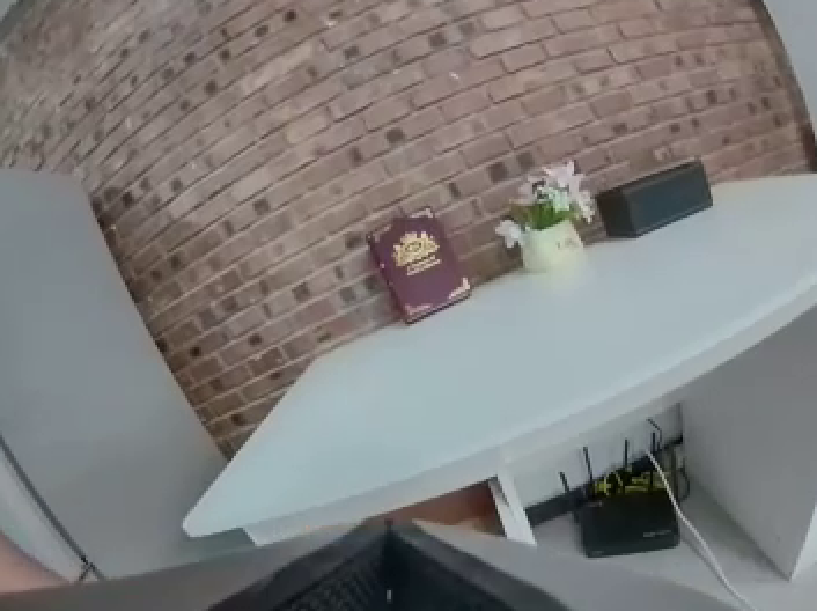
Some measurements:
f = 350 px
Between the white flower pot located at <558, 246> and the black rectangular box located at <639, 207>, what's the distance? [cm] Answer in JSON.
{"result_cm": 17.4}
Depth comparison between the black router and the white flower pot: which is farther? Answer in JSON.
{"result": "black router"}
